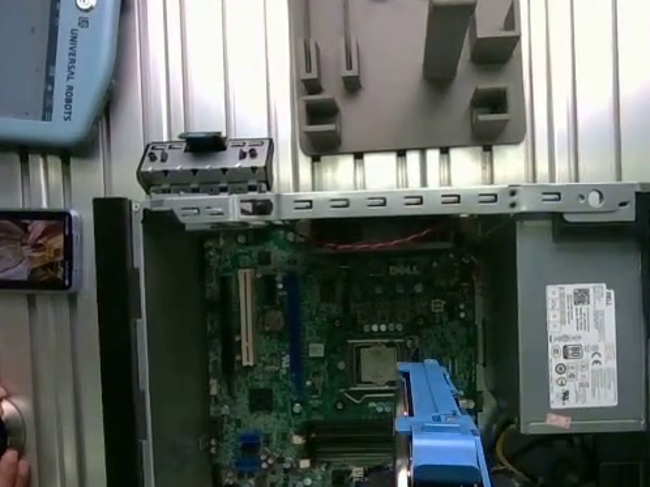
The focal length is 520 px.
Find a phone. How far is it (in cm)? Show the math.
Pixel: (28, 250)
Edge pixels: (31, 209), (31, 291)
Span in the image = 291 - 209 = 82 px
Physical span ≈ 7.7 cm
Depth = focal length × physical span / span in the image = 520 × 7.7 / 82 = 48.8 cm
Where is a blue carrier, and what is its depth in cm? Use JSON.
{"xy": [439, 465], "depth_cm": 13.5}
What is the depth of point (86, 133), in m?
0.454
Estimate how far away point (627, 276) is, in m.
0.320
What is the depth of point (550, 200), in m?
0.306
